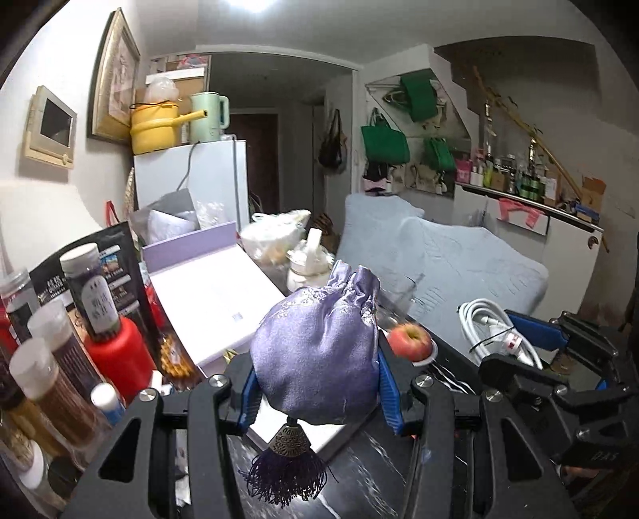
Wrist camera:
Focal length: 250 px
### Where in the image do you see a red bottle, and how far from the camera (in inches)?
116,355, 8.5 in

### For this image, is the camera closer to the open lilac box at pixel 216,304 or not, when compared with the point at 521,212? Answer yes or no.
yes

